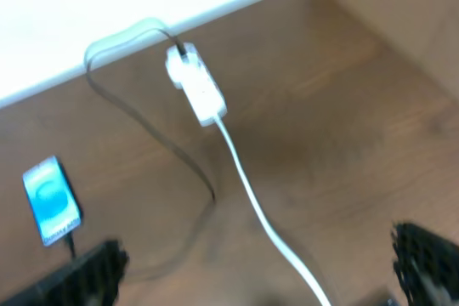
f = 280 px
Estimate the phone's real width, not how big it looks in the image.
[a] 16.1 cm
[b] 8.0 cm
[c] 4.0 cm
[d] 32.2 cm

b

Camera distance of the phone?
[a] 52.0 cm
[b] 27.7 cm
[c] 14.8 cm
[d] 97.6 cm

a

